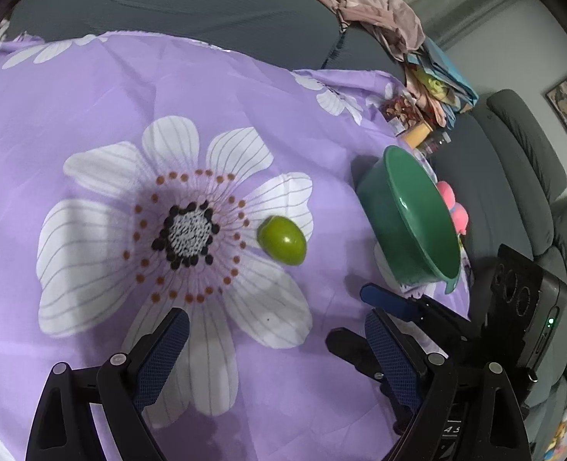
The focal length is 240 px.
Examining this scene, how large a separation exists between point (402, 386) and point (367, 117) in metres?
0.608

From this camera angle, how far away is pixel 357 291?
221 millimetres

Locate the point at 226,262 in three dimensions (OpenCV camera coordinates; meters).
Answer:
(-0.044, 0.024, 0.178)

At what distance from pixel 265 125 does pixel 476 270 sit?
0.817m

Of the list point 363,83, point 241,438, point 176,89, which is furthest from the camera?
point 363,83

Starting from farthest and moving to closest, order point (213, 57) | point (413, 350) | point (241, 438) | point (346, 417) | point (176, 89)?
point (213, 57) → point (176, 89) → point (346, 417) → point (241, 438) → point (413, 350)

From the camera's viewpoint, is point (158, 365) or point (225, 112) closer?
point (158, 365)

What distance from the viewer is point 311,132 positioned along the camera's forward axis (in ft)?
1.066

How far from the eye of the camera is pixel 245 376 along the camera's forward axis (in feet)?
0.473

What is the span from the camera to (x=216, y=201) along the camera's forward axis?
6.88 inches

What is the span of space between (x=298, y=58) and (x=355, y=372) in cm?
59.1

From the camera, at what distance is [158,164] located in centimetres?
14.9

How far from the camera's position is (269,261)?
20.1 centimetres

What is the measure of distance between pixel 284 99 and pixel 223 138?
18.3 centimetres

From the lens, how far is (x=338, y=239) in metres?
0.236

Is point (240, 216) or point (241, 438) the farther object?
point (240, 216)

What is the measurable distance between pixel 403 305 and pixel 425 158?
29.56 inches

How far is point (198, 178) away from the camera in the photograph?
0.533 ft

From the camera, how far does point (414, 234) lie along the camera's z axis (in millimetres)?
214

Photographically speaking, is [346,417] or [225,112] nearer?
[346,417]

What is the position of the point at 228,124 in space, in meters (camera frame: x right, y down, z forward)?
(-0.056, -0.111, 0.225)

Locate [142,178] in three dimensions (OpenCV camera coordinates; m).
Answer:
(-0.094, -0.036, 0.137)

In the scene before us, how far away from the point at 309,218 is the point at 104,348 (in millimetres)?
202
